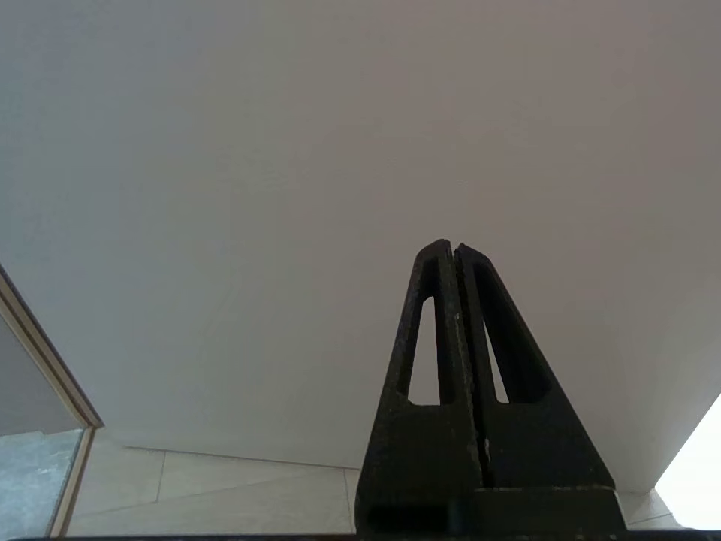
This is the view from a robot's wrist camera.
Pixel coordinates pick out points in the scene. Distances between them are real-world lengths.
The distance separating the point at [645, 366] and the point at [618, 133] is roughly 32.3 cm.
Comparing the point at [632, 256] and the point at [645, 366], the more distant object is the point at [645, 366].
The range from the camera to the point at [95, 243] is 60.6 cm.
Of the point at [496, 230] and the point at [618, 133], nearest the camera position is the point at [618, 133].
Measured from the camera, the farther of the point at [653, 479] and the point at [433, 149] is the point at [653, 479].
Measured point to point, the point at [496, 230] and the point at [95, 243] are 46.2 cm apart.
